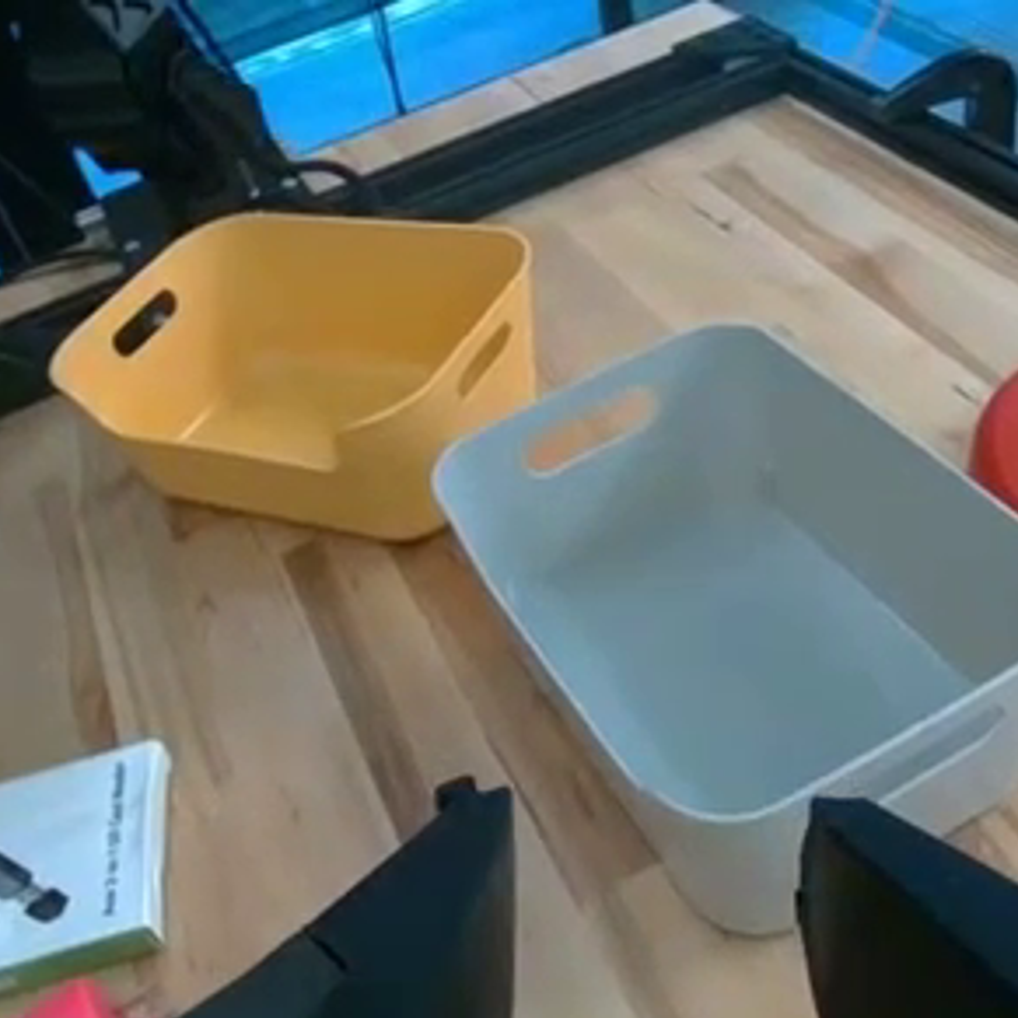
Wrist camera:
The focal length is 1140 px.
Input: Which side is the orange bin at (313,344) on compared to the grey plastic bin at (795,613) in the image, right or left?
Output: Left
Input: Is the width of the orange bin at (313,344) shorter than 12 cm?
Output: No
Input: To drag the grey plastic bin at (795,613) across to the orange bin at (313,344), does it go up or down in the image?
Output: Up
